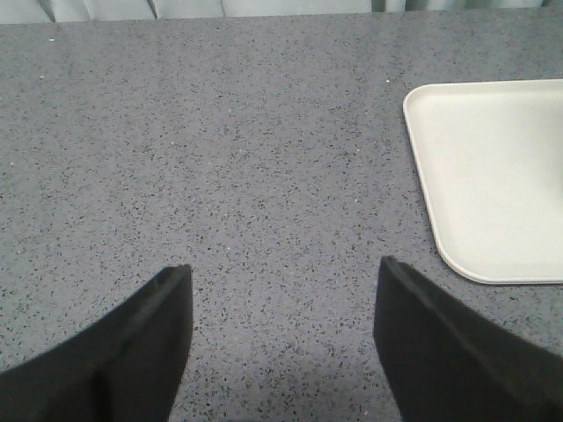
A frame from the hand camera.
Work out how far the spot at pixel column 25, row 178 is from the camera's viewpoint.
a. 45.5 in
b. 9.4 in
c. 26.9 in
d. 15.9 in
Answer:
d.
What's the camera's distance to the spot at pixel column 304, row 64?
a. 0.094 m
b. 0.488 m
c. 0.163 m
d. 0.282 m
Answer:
b.
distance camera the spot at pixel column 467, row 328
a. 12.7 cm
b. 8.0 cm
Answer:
b.
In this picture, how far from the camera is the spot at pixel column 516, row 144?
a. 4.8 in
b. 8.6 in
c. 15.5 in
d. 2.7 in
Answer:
c.
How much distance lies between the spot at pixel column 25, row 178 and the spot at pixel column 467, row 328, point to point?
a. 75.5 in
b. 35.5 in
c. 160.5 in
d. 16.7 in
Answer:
d.
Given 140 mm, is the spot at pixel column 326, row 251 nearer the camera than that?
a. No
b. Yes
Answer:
a.
